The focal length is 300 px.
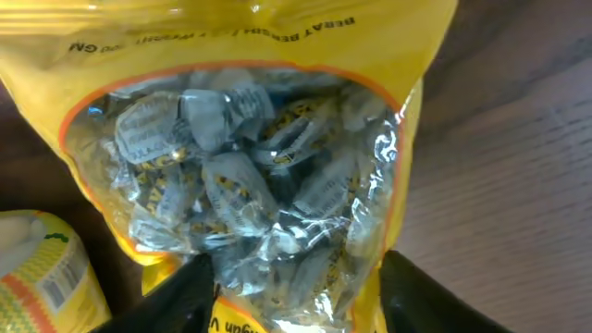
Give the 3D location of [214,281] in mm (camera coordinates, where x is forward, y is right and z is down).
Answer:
(90, -24, 35)

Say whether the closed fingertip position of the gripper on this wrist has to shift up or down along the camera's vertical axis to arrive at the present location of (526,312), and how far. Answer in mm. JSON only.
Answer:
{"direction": "down", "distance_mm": 34}

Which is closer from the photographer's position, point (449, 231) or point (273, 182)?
point (273, 182)

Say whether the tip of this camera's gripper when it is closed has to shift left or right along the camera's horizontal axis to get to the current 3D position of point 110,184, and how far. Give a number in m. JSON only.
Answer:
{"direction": "left", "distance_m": 0.049}

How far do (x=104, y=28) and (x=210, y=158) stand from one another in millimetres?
50

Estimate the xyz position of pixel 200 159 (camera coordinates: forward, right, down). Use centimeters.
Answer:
(7.4, -2.3, -0.1)

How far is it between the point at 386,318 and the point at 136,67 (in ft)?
0.314

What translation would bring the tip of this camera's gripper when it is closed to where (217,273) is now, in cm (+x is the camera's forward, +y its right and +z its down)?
(-0.9, -2.1, -0.4)

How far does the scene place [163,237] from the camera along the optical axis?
0.278 feet

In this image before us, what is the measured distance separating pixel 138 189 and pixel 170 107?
0.024 meters

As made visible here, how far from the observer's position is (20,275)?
8.7cm

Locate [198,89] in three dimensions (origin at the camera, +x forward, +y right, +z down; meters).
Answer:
(0.072, -0.023, -0.018)

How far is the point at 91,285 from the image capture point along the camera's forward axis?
0.109 m

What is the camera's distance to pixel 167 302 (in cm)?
6.3

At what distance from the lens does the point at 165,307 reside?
6.2cm

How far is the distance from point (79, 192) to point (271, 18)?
9.7 centimetres

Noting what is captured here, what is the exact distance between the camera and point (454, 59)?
0.294 ft

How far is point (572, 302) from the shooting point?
13.5 centimetres

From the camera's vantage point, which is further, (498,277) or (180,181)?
(498,277)

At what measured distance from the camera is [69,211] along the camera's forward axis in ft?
0.388

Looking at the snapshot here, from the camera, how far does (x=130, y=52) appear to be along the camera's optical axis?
0.235 ft

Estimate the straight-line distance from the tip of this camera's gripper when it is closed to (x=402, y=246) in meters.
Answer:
0.053

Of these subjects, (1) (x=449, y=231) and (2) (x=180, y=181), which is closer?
(2) (x=180, y=181)

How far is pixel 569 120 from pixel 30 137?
183 millimetres

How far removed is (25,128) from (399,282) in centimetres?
13.1
